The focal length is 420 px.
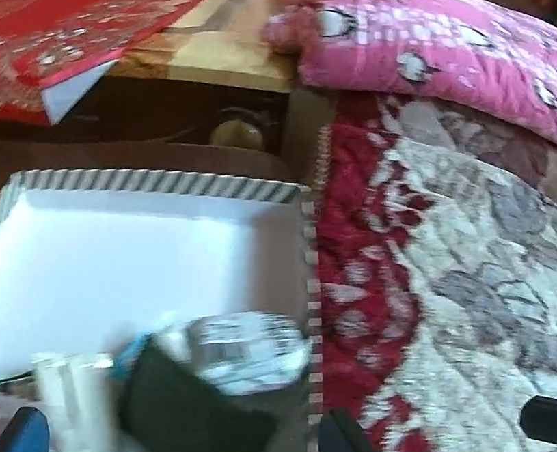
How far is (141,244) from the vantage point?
0.944 ft

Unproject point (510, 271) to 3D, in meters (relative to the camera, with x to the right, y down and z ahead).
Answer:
(0.227, 0.033, 0.360)

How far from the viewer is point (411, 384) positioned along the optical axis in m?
0.254

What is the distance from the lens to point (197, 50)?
557 mm

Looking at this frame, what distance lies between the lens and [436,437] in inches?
9.01

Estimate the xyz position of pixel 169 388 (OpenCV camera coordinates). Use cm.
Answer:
(-4.7, 7.1, 17.0)

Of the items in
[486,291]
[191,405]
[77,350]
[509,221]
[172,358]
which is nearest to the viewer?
[191,405]

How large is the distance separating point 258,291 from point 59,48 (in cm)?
51.9

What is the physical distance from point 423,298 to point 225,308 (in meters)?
0.147

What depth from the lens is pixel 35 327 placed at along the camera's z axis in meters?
0.224

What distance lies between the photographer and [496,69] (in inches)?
17.27

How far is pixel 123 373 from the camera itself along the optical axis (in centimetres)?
19.8

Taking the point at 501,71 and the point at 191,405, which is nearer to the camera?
the point at 191,405

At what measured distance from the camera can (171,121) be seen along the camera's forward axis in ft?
1.978

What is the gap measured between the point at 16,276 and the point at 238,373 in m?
0.179

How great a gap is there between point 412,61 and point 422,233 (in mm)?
217

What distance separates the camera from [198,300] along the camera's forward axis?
0.259 m

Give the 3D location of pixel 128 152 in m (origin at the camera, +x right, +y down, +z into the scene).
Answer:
(-0.137, -0.072, 0.372)

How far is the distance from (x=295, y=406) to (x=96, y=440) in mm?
103

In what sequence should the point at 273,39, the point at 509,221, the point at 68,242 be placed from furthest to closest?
1. the point at 273,39
2. the point at 509,221
3. the point at 68,242

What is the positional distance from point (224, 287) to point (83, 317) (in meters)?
0.093

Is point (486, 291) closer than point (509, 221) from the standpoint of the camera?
Yes

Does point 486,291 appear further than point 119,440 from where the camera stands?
Yes
